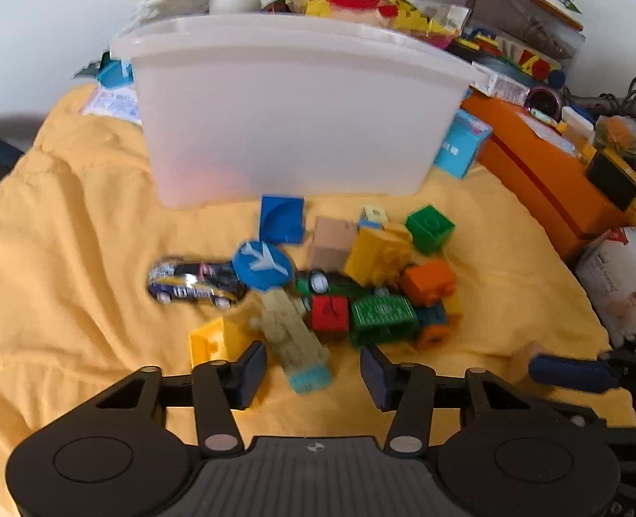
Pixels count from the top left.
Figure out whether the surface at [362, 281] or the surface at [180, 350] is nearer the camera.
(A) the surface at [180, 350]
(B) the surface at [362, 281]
(A) the surface at [180, 350]
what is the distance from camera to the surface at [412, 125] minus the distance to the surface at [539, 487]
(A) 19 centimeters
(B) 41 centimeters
(A) 19 centimeters
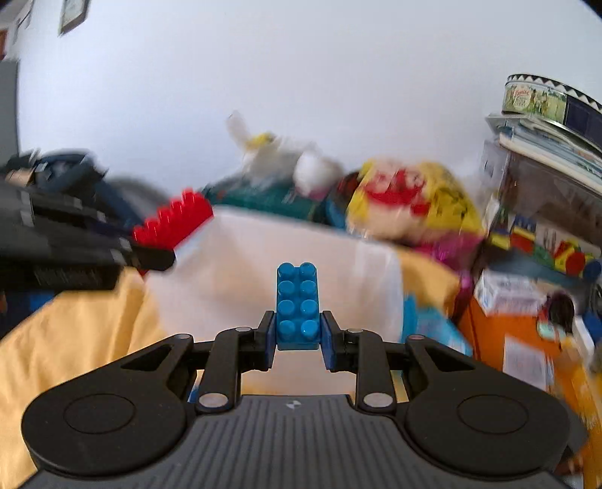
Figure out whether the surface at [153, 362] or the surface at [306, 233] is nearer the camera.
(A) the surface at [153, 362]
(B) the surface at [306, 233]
(A) the surface at [153, 362]
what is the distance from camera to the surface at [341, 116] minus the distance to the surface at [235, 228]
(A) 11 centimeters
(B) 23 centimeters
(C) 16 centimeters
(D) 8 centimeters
(B) 23 centimeters
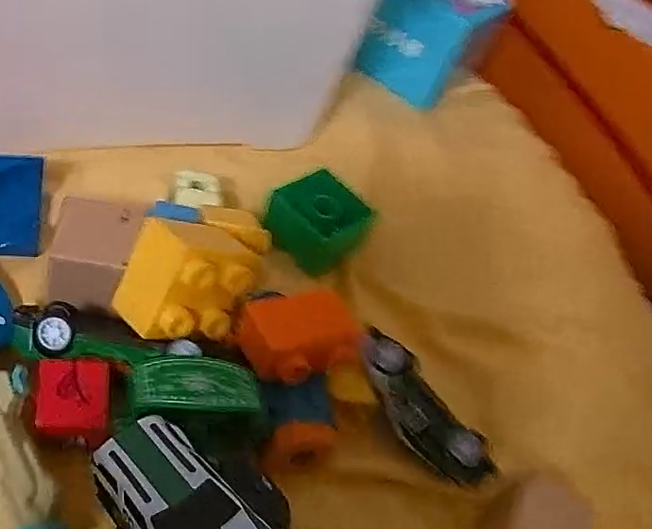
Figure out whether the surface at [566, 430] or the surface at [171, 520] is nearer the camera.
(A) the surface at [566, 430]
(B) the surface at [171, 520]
(B) the surface at [171, 520]
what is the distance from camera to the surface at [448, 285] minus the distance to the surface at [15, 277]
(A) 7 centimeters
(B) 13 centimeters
(A) 7 centimeters
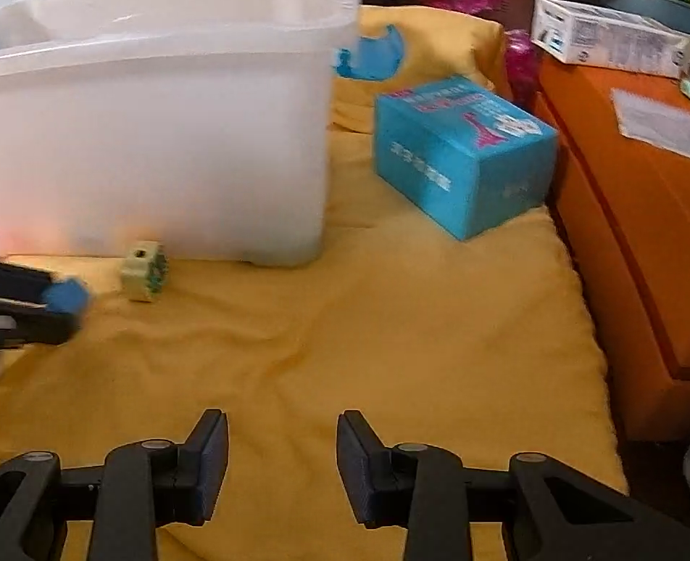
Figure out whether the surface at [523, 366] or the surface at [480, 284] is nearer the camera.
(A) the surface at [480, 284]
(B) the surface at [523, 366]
(B) the surface at [523, 366]
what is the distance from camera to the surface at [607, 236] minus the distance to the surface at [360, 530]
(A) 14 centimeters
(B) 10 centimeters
(B) 10 centimeters
